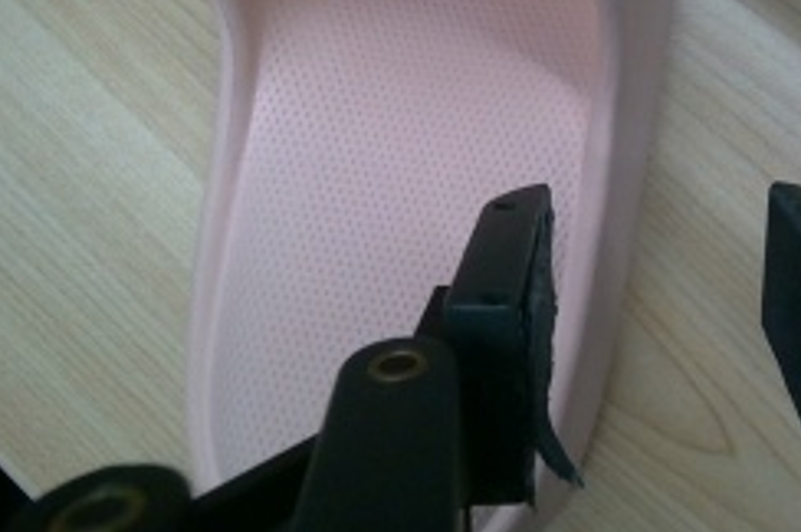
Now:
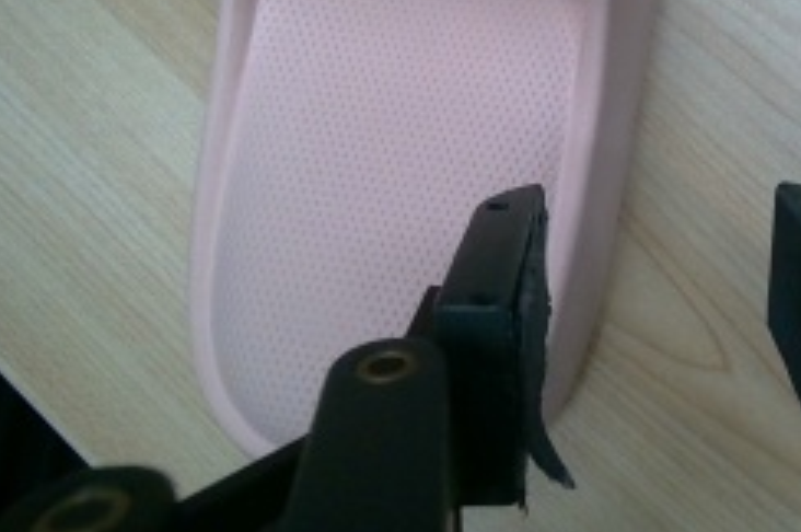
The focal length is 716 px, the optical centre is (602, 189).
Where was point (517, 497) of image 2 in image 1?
on the gripper
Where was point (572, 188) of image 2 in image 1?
[578, 285]
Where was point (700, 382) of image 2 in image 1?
[704, 466]
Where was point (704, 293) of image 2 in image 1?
[708, 376]
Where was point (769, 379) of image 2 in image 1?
[774, 463]
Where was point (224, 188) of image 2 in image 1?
[223, 283]
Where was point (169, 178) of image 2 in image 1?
[163, 256]
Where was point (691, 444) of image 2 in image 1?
[695, 529]
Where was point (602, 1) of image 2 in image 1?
[608, 98]
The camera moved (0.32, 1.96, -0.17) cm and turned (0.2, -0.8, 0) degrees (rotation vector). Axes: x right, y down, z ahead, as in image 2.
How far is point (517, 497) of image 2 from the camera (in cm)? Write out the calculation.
Same point in image 1: it moves with the camera, so can't triangulate
Depth by eye: about 7.8 cm
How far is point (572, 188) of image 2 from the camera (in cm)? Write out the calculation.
Same point in image 1: (578, 285)
Lens distortion: small
With the camera's turn undone = (578, 285) rotated by (-0.2, 0.8, 0) degrees = (588, 288)
Disparity in y = 288 - 188 = 100 px
Pixels from centre = 288 - 189 = 99 px
Depth = (focal length * move down - pixels from centre * move ahead) / disparity = (716 * 1.96 - 99 * (-0.17)) / 100 = (1403.36 - (-16.83)) / 100 = 1420.19 / 100 = 14.2 cm
